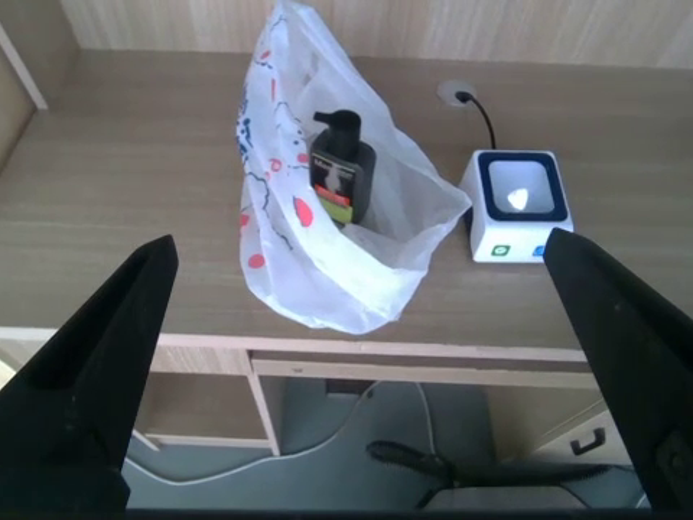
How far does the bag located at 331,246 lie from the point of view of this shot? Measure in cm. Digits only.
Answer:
40.9
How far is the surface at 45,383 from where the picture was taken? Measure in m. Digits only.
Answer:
0.078
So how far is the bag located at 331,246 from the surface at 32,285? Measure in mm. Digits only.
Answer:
312
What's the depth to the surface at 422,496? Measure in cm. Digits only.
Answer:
101.9
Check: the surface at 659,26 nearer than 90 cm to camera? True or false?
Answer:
true
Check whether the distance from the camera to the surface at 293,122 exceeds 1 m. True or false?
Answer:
false
